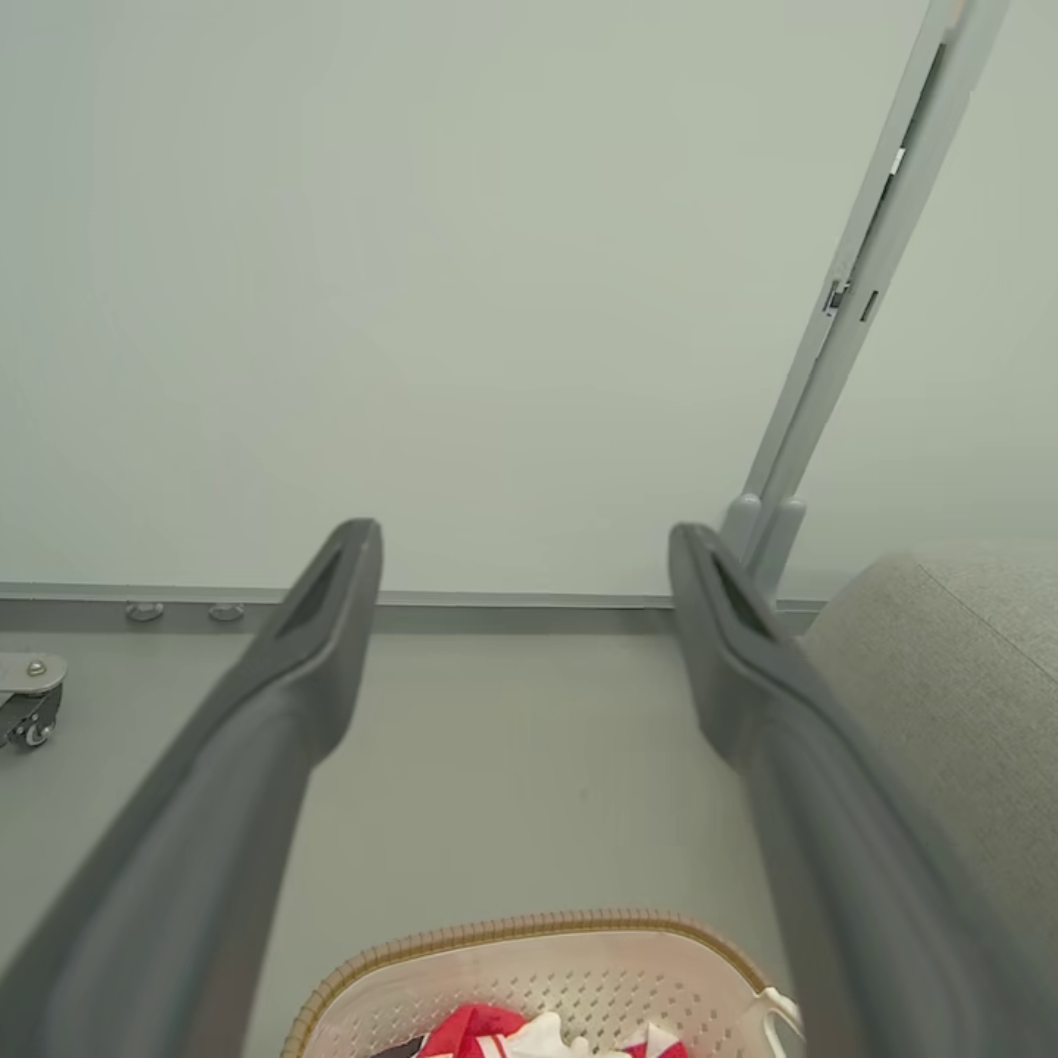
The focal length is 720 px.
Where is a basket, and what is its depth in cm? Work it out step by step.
Location: (575, 976)
Endpoints: (318, 984), (770, 984)
Apparent size = 770 - 318 = 452 px
Physical size: about 26.3 cm
Distance = focal length * physical size / apparent size = 720 * 26.3 / 452 = 41.9 cm
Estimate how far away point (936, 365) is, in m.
0.82
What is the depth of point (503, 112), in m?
0.58
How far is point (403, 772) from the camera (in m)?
0.69
